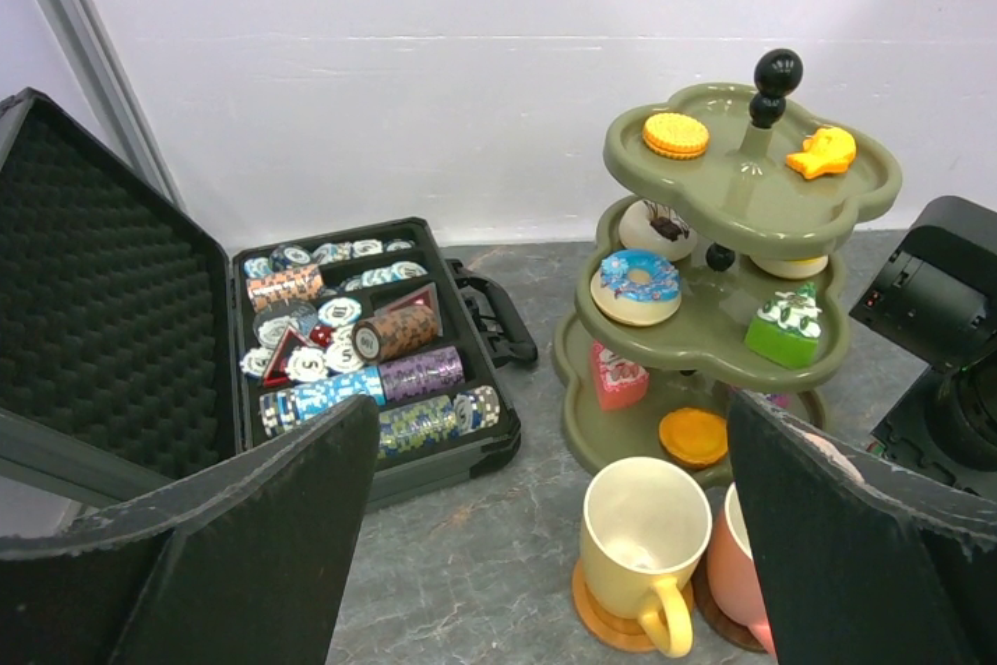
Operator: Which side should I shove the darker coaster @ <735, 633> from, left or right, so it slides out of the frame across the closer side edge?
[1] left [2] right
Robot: [1]
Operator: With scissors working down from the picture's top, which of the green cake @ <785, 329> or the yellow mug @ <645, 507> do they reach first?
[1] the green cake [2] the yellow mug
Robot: [1]
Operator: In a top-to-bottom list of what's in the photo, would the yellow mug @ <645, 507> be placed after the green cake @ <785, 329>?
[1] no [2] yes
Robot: [2]
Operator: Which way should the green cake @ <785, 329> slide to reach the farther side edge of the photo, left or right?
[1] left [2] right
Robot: [1]
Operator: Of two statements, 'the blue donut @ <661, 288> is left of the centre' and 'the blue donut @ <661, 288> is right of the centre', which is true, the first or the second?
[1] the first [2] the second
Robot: [2]
